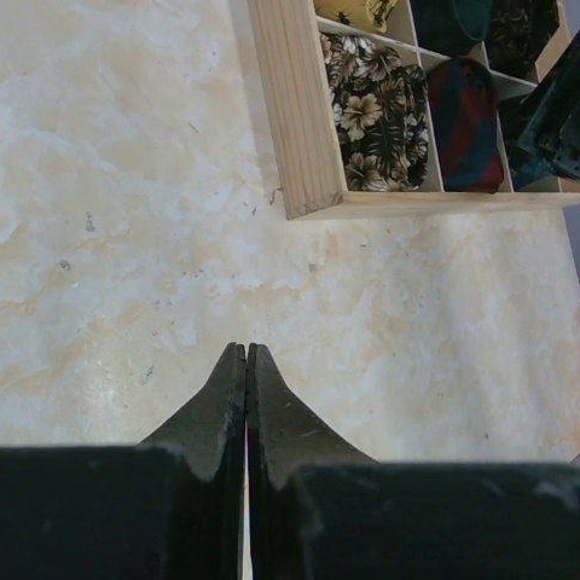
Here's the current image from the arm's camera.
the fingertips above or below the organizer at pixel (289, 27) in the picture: below
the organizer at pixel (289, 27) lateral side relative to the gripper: right
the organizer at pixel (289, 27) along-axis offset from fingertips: 25.3 cm
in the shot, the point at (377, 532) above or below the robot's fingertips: below
